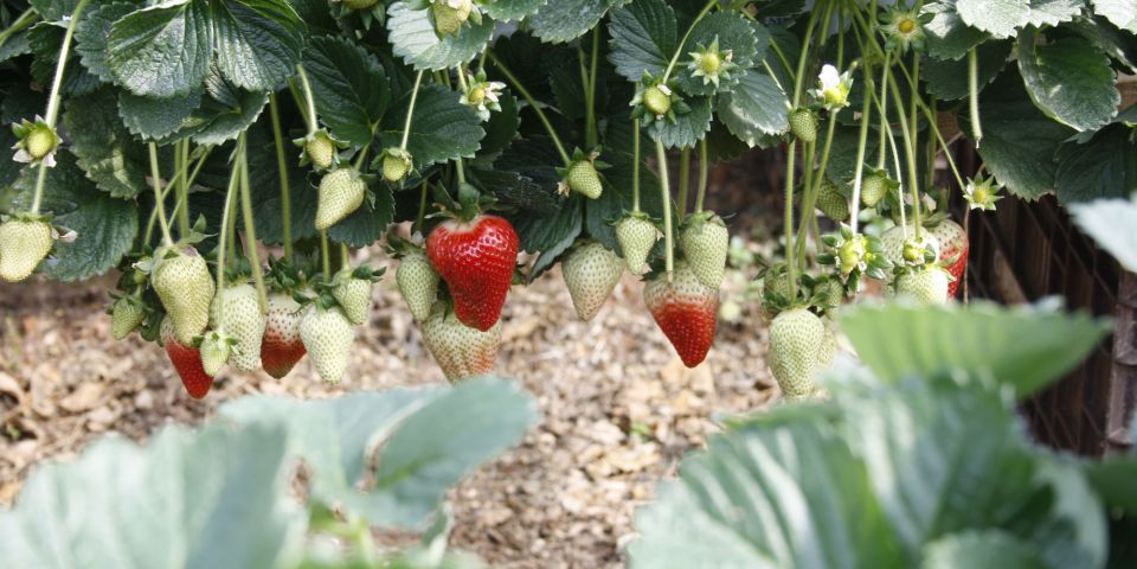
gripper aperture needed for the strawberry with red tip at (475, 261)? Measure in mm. 31 mm
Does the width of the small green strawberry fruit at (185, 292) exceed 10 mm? yes
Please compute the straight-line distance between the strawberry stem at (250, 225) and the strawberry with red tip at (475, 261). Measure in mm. 85 mm
